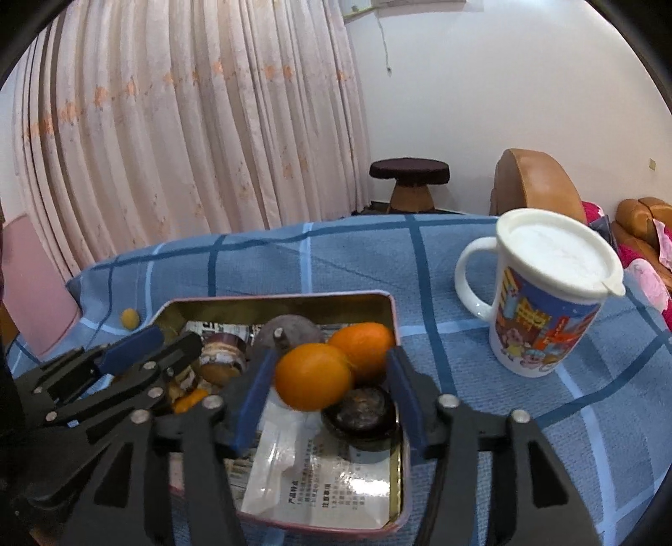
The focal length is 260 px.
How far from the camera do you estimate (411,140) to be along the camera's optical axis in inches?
77.52

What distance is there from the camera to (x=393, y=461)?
0.12m

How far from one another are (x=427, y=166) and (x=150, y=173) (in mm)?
1754

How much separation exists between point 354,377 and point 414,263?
120mm

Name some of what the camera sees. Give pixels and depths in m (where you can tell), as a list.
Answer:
- dark wrinkled fruit (361, 410): 0.125 m
- white lidded mug (550, 294)
- metal tin (367, 306): 0.186 m
- purple round fruit (290, 330): 0.156 m
- small yellow fruit (129, 317): 0.247 m

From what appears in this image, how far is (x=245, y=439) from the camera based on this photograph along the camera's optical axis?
6.9 centimetres

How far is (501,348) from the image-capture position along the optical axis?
0.505 feet

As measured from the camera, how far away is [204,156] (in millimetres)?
1042

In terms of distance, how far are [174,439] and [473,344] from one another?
20.5 centimetres

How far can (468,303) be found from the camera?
7.38 inches

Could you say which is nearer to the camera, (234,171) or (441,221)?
(441,221)

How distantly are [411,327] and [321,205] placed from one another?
185.7 cm

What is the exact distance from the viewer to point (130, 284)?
0.911ft

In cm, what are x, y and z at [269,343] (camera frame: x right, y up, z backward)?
(-3.6, -3.4, -15.2)

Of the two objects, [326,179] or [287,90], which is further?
[326,179]

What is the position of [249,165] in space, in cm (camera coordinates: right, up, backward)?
(-42.9, 66.9, -125.7)

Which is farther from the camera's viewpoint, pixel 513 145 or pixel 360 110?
pixel 360 110

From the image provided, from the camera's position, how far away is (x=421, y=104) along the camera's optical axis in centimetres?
170.6
